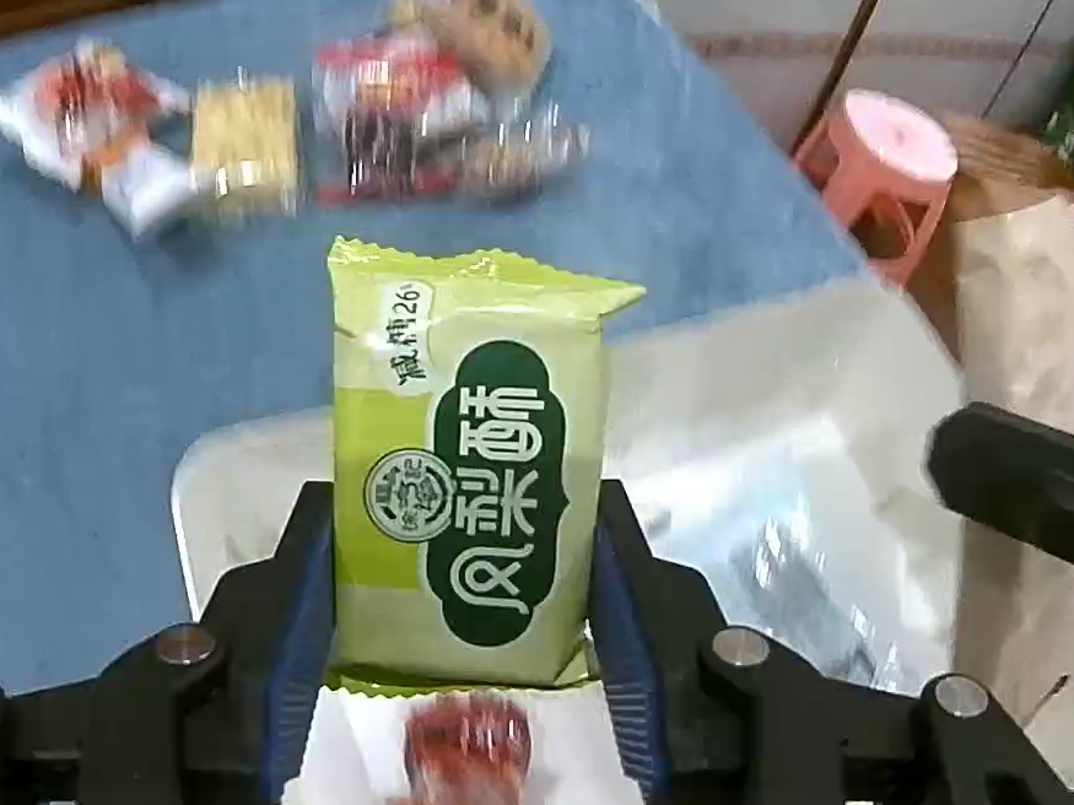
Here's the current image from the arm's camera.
Q: Which half of the photo, left or right, would you crop off to get rid of the part of the white bin at x=236, y=477?
A: Left
Q: Were the two exactly the same model, which would appear tinier in this gripper's view, the green snack packet at x=475, y=477 or the red-wrapped candy at x=465, y=747?
A: The red-wrapped candy
Q: Does the part of the white bin at x=236, y=477 fall inside the right half of the frame?
A: No
